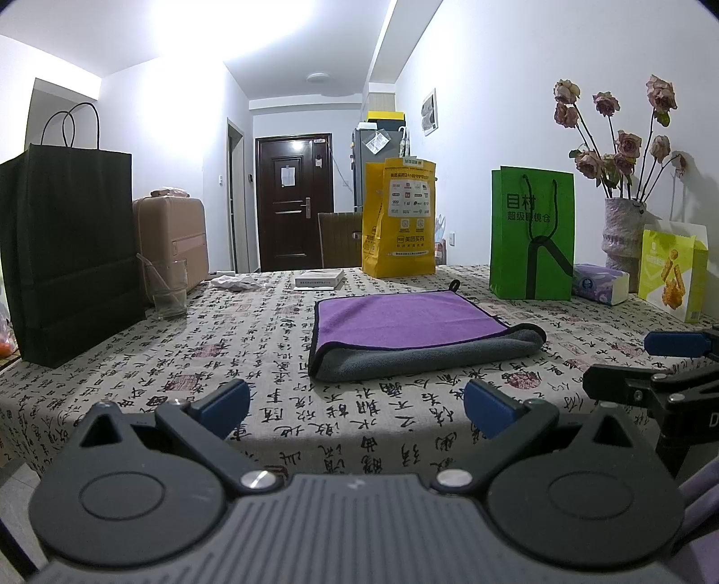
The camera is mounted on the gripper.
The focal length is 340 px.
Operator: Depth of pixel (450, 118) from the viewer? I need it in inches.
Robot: 81.3 inches
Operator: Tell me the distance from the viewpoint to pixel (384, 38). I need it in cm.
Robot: 246.0 centimeters
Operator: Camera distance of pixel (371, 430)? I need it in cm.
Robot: 26.9 centimeters
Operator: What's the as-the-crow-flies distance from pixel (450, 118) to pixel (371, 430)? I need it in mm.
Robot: 2363 millimeters
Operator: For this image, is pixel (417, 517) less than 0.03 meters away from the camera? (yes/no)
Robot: no
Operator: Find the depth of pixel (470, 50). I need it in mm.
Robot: 1539 millimeters
